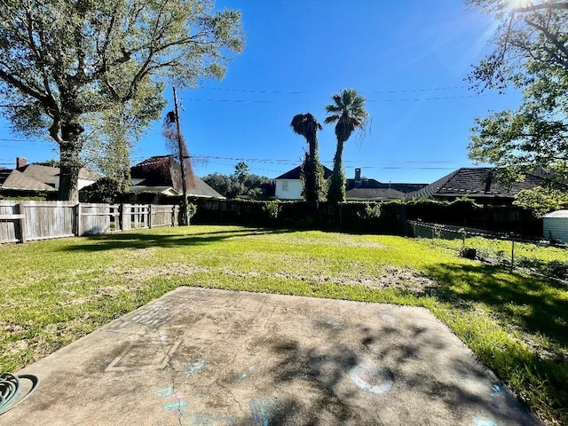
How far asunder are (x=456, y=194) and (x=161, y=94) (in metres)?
20.8

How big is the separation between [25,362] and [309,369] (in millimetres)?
2352

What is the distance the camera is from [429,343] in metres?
2.82

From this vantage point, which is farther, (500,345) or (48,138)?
(48,138)

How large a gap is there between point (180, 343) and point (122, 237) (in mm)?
9996

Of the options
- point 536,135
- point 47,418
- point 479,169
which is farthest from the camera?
point 479,169

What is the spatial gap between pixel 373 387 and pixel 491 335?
1925 millimetres

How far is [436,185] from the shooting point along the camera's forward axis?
23.9 metres

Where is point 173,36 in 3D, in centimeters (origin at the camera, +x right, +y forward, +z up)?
(-514, 1279, 820)

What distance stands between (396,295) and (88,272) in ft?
18.5

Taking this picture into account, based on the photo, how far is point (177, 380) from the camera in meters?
2.07

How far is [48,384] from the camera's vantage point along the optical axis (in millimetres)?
1997

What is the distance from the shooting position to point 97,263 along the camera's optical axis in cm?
607

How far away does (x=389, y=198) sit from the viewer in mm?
31922

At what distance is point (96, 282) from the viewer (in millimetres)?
4609

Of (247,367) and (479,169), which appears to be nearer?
(247,367)

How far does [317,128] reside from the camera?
2041cm

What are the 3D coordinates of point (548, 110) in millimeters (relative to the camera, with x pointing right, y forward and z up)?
(8777, 9133, 3407)

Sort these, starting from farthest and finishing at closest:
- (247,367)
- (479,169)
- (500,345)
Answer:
1. (479,169)
2. (500,345)
3. (247,367)

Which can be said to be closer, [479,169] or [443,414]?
[443,414]

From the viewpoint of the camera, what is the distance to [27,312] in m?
3.30

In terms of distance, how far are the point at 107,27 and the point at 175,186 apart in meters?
14.9

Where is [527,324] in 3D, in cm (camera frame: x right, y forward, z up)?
(305, 344, -139)
